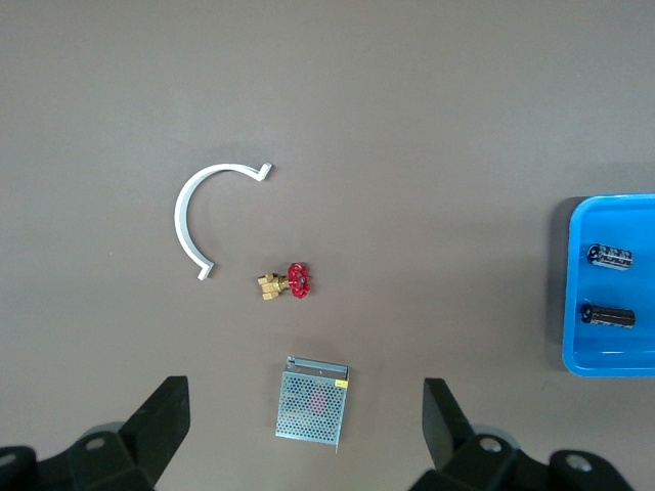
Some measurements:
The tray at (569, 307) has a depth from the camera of 21.9 in.
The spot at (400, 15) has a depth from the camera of 21.2 in.
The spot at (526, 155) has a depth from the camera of 22.0 in.
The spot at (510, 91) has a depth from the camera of 21.5 in.
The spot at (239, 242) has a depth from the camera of 23.7 in.
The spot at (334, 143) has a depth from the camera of 22.5 in.
